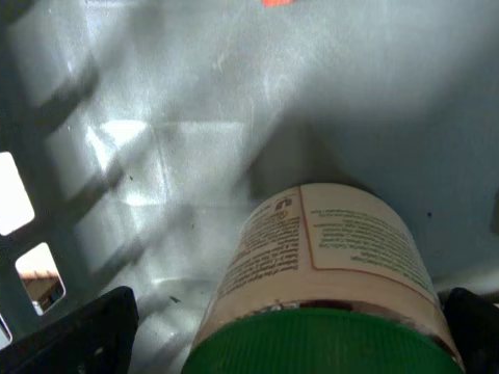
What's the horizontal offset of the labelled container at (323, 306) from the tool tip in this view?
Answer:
8 mm to the right.
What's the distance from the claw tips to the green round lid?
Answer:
Approximately 38 mm.
